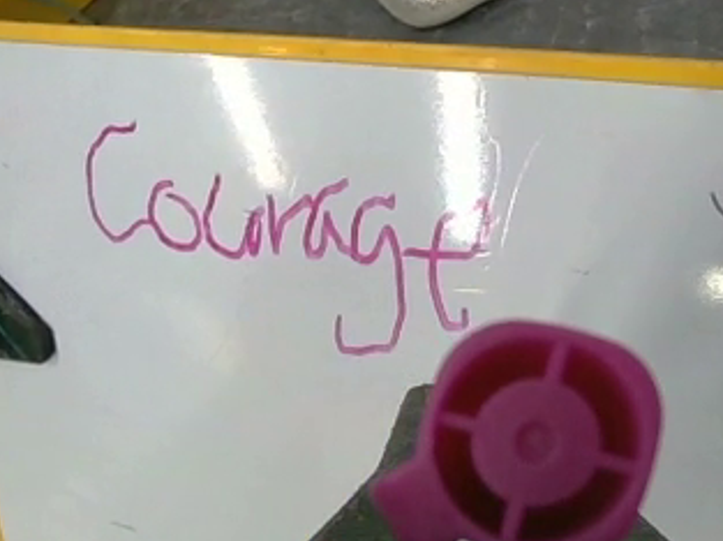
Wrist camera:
Is the surface at (211, 112) less than 20 in out from the lens? True or false? Answer: true
So which is further, the surface at (329, 186) or the surface at (673, 410)? Answer: the surface at (329, 186)
For this image, determine the depth of the surface at (91, 359). Answer: roughly 12.6 in
Depth difference? the surface at (19, 114) vs. the surface at (645, 440). Answer: roughly 9.3 in
How far is the surface at (95, 239) from me, looking through this camera? Answer: roughly 12.0 in
